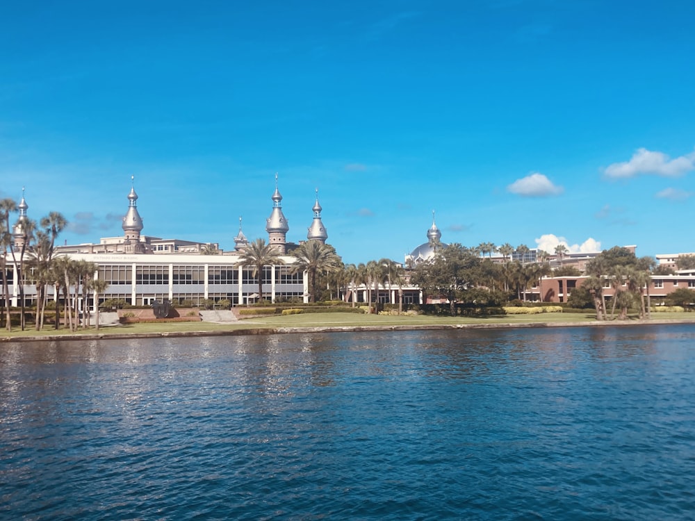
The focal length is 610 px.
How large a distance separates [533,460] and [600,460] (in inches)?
97.4

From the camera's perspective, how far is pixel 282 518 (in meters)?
17.5

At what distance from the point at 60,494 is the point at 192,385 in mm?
18336

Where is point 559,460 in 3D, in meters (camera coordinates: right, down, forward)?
(7.72, 7.29, 22.28)

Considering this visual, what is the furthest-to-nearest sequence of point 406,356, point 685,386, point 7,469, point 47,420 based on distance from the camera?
1. point 406,356
2. point 685,386
3. point 47,420
4. point 7,469

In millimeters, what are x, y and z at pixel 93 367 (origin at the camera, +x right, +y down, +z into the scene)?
(-19304, 8107, 46562)

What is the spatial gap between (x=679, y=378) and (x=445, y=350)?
2188 cm

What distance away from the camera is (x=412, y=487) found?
65.0 feet

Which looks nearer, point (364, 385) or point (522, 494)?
point (522, 494)

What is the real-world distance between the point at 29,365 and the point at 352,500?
38.3 metres

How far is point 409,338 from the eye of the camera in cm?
7006

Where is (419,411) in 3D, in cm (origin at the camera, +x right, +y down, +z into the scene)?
(356, 748, 3031)

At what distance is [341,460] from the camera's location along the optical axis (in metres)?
22.7

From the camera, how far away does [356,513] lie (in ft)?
58.3

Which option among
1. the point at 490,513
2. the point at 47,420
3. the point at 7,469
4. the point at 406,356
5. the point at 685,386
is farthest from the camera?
the point at 406,356

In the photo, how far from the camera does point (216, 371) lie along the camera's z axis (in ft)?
144

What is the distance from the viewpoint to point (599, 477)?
67.5 ft

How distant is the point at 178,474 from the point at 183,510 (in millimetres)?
3283

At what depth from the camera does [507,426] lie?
27.3m

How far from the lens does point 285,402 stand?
3300 cm

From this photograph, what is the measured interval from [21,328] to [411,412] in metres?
65.0

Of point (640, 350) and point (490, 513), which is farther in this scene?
point (640, 350)

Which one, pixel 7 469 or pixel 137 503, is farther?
pixel 7 469
